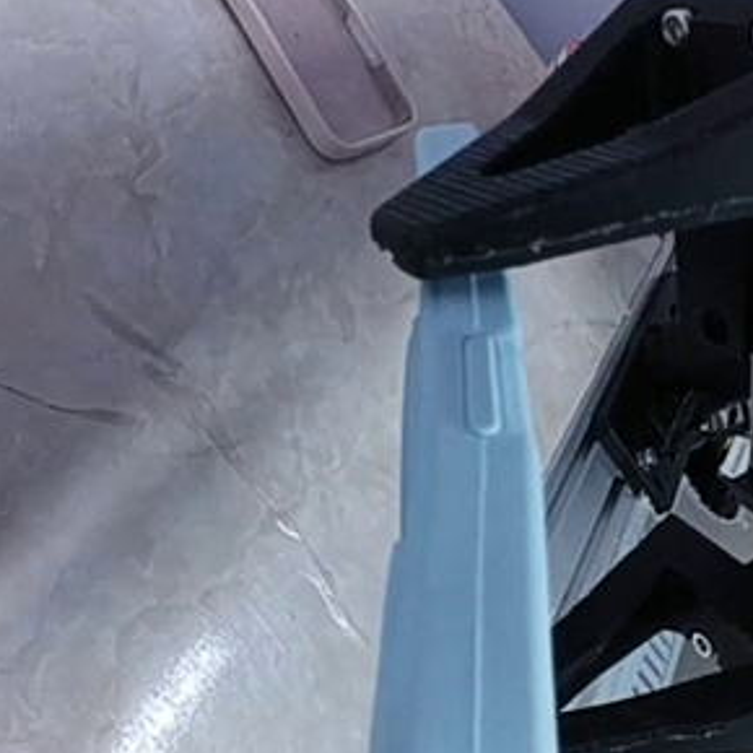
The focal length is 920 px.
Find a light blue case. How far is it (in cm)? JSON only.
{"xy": [463, 738], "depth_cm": 5.9}
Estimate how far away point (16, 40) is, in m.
0.288
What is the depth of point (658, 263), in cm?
63.3
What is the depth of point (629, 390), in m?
0.510
